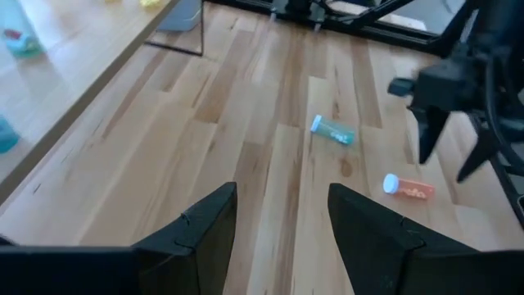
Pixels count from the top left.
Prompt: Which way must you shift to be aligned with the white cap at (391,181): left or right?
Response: Right

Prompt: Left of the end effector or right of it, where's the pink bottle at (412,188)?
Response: Right

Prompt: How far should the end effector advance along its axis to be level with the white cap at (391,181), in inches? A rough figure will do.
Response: Approx. 9 inches

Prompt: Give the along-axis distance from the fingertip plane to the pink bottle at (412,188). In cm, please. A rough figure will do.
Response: Approx. 23 centimeters

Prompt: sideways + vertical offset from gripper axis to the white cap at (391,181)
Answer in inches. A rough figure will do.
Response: 6 inches to the right and 4 inches down

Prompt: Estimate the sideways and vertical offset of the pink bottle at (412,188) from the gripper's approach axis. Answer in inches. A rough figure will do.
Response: 8 inches to the right and 5 inches down

